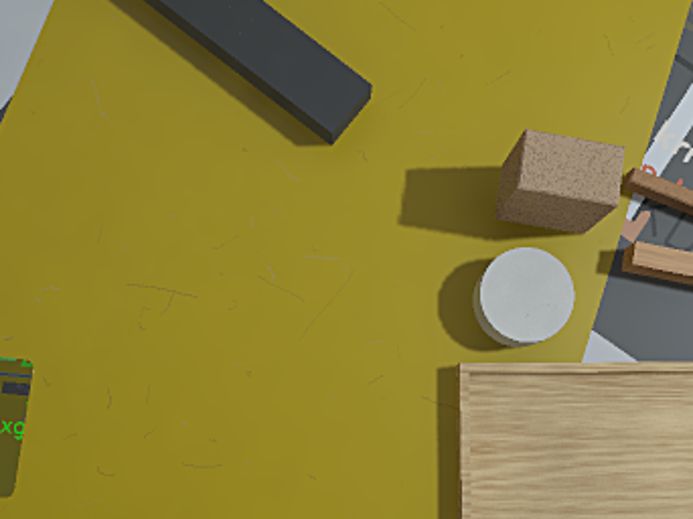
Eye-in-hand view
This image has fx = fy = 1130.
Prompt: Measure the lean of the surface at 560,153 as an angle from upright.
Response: About 90 deg

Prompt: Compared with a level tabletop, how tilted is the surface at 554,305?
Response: About 0 deg

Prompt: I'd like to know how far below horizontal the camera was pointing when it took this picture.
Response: About 80 deg

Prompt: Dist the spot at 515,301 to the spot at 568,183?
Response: About 6 cm

